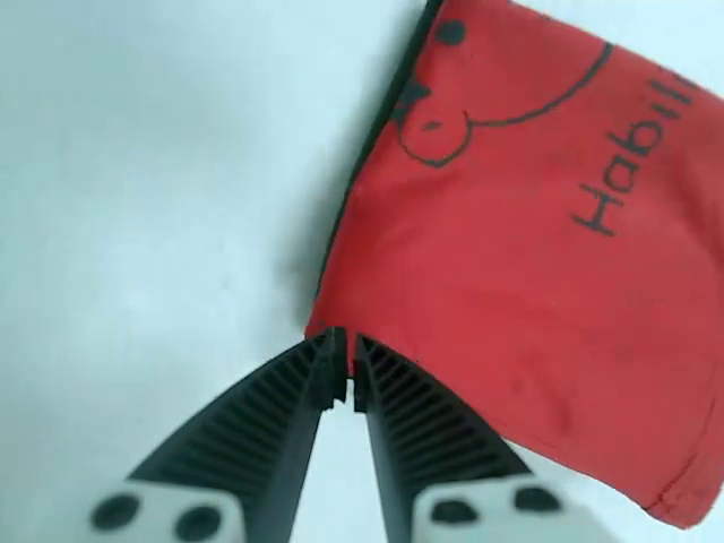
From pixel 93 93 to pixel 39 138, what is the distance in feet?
0.088

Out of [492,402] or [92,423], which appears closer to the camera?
[492,402]

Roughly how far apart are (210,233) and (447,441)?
14.1 cm

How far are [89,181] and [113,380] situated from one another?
7.9 centimetres

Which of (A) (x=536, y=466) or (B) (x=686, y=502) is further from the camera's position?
(A) (x=536, y=466)

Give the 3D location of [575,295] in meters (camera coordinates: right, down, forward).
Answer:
(0.071, 0.008, 0.179)

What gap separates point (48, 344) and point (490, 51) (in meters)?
0.200

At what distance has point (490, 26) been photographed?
6.84 inches

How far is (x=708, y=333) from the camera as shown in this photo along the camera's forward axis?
0.182 meters

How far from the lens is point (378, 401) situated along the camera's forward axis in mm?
107

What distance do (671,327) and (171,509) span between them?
0.173 meters

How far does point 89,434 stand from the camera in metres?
0.209

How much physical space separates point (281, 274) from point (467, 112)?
94 mm

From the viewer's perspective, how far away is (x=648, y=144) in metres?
0.180

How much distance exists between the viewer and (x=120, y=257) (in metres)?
0.200

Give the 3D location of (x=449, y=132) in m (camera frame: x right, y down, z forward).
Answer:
(0.026, -0.047, 0.173)

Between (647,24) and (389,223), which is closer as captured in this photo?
(389,223)

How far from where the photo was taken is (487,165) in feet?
0.575

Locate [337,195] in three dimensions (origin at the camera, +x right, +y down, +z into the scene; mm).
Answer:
(-14, -31, 203)

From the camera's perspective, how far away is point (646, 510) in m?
0.182

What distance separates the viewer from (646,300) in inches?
7.11
